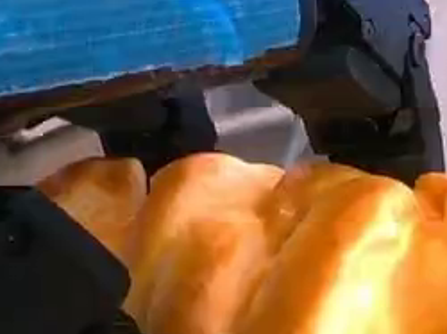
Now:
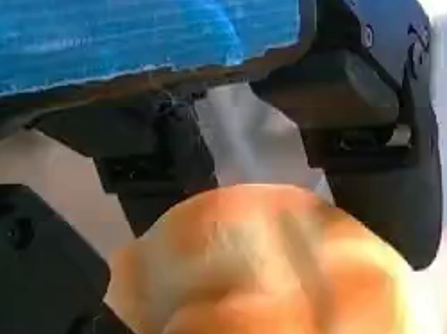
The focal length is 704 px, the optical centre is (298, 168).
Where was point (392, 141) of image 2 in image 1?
moved
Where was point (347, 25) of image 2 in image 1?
on the gripper
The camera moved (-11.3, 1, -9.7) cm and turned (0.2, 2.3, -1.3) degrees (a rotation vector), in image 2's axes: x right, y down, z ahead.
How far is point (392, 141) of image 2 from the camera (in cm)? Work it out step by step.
Match in image 1: it moved, so can't triangulate
Depth by eye ≈ 13.2 cm
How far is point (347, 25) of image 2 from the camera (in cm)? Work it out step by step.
Match in image 1: it moves with the camera, so can't triangulate
Depth by eye ≈ 11.4 cm
